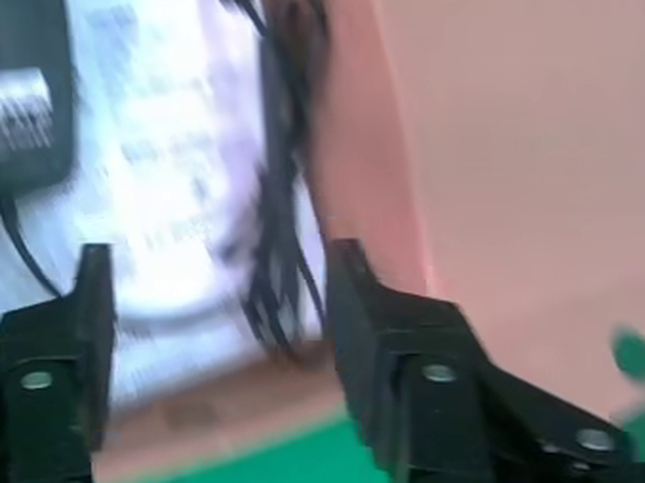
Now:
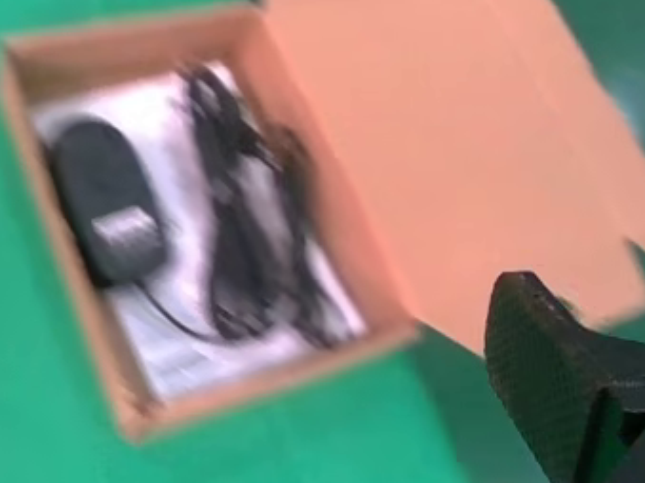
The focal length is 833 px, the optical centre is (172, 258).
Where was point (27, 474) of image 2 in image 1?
out of view
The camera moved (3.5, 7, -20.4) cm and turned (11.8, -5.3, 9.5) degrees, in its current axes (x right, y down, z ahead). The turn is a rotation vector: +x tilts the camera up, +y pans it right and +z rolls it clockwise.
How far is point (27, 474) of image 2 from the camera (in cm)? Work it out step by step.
Same point in image 1: out of view, so can't triangulate
Depth by eye: about 43.8 cm
